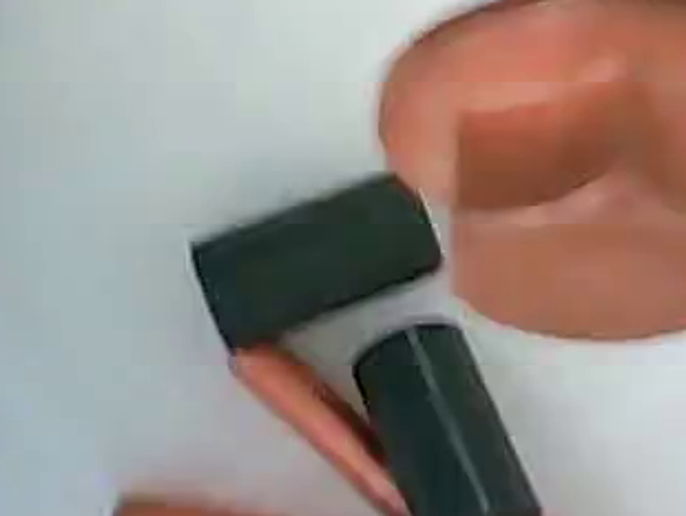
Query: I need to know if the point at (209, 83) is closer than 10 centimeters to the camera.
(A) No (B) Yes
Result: (A) No
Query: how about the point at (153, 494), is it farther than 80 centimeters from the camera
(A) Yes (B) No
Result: (B) No
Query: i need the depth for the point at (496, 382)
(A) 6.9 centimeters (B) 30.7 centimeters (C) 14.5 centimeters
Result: (B) 30.7 centimeters
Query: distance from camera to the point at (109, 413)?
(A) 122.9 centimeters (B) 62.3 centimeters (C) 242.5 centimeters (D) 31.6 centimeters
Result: (D) 31.6 centimeters
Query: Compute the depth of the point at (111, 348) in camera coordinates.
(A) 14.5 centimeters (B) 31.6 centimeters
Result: (B) 31.6 centimeters
